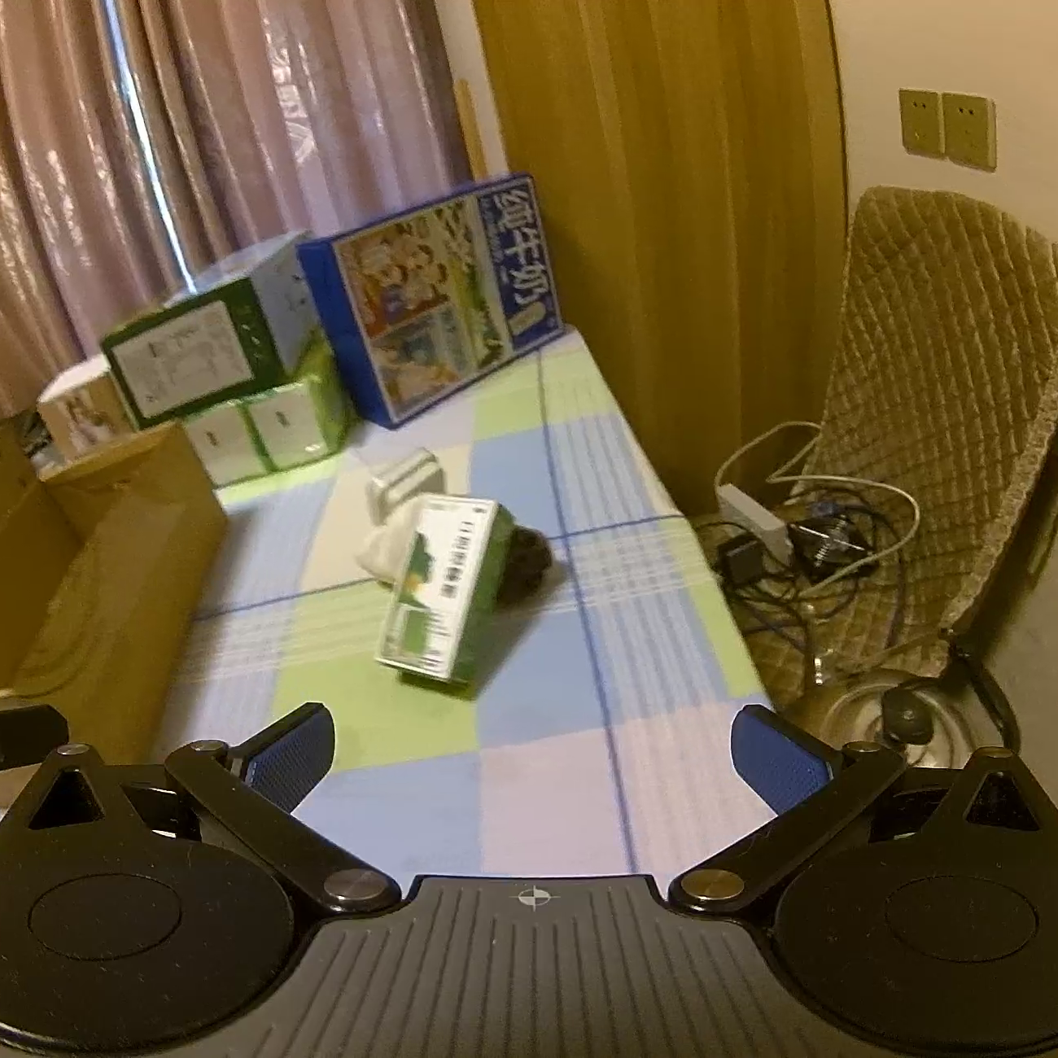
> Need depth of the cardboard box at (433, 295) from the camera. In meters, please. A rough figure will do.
0.61 m
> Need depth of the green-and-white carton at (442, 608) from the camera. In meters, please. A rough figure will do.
0.36 m
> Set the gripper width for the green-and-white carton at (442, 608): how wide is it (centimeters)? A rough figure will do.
6 cm
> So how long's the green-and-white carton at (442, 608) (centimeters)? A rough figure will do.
11 cm
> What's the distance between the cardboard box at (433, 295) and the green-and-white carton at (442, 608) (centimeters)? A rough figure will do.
41 cm
